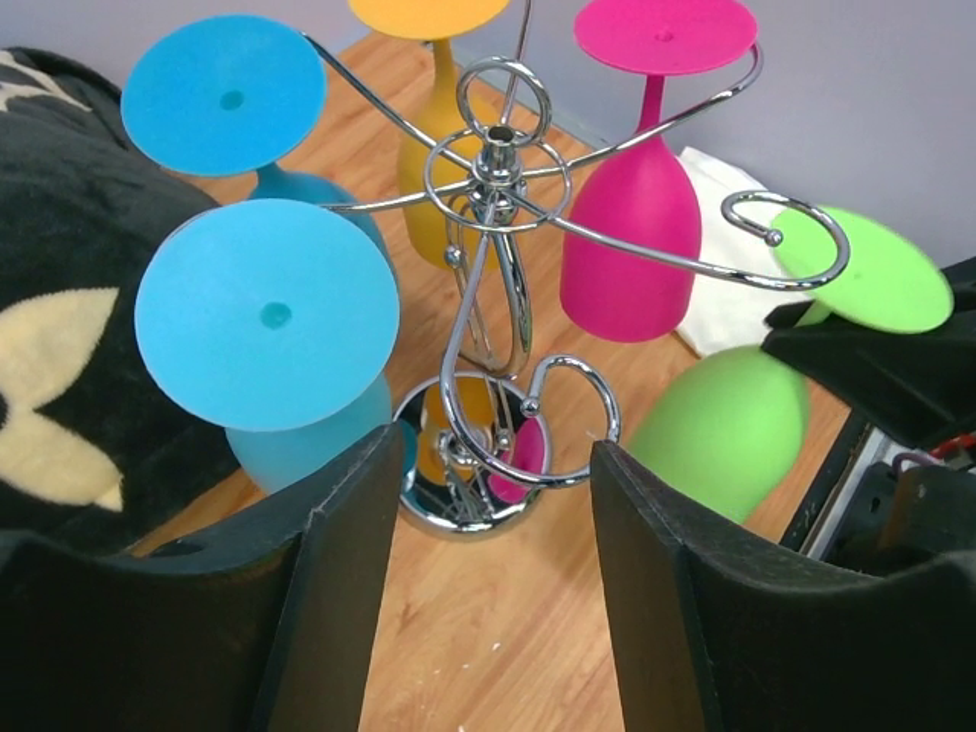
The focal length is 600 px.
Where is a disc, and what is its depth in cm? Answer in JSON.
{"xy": [269, 305], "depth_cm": 18.1}
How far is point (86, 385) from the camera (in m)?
0.318
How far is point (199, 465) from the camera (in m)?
0.359
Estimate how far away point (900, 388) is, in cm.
25.3
